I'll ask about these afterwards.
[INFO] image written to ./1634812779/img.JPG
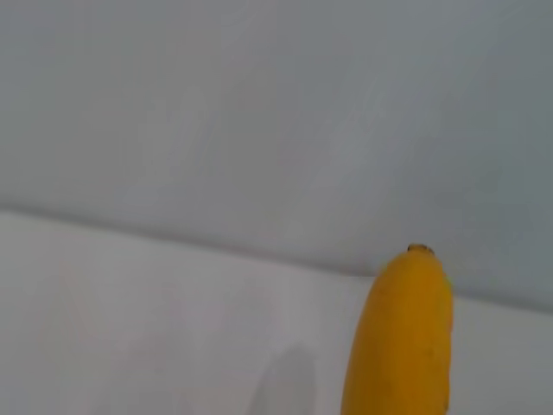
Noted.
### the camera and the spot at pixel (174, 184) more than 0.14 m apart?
Yes

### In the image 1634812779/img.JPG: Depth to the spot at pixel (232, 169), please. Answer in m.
The depth of the spot at pixel (232, 169) is 0.351 m.

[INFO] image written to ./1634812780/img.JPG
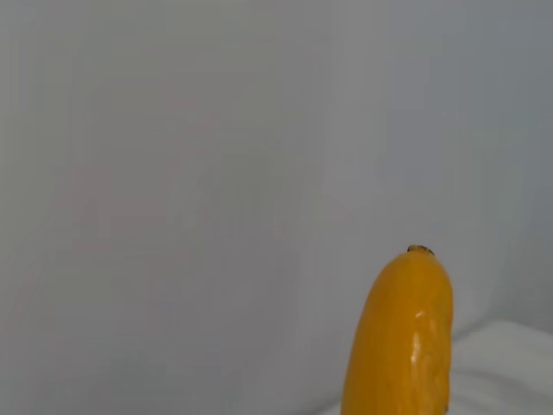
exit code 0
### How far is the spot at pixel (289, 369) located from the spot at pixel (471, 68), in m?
A straight line from the spot at pixel (289, 369) to the spot at pixel (471, 68) would be 0.367 m long.

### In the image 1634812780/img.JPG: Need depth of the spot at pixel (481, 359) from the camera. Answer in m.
The depth of the spot at pixel (481, 359) is 0.754 m.

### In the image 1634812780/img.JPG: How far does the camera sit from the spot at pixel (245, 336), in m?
The spot at pixel (245, 336) has a depth from the camera of 0.461 m.

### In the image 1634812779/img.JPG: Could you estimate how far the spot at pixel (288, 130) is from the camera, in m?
The spot at pixel (288, 130) is at a depth of 0.332 m.

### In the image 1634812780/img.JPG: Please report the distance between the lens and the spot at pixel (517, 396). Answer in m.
The camera sees the spot at pixel (517, 396) at a depth of 0.669 m.

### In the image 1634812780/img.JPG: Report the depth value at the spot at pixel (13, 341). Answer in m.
From where the picture was taken, the spot at pixel (13, 341) is about 0.301 m away.

